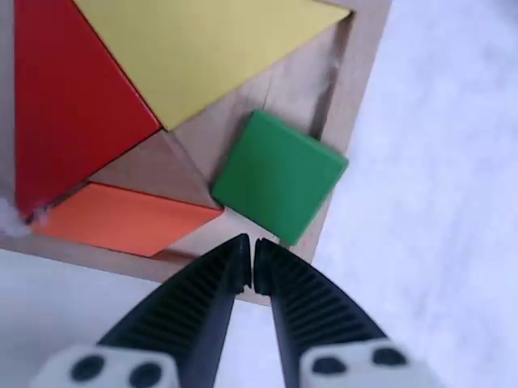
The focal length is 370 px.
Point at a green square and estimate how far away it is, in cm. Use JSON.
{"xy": [279, 177], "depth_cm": 13.4}
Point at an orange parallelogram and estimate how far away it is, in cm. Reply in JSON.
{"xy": [121, 219], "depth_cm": 14.2}
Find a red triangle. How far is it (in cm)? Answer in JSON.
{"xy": [74, 106], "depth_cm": 12.6}
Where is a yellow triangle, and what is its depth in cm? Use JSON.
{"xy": [211, 48], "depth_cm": 12.1}
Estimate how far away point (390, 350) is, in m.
0.076
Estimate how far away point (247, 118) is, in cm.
13.4
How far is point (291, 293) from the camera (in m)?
0.099
